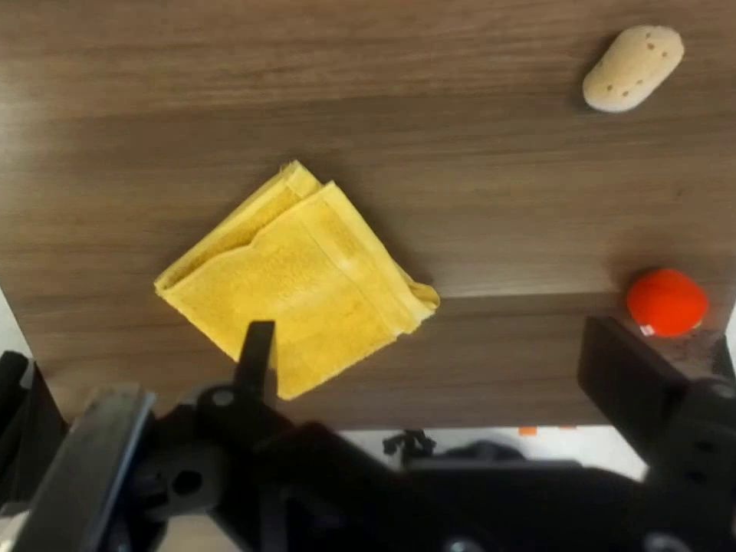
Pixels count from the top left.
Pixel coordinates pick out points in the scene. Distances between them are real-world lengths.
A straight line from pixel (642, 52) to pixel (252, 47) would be twenty-five centimetres long.
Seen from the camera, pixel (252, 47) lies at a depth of thirty-seven centimetres.
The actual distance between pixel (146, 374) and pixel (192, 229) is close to eighteen centimetres.
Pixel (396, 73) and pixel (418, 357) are twenty-six centimetres apart.
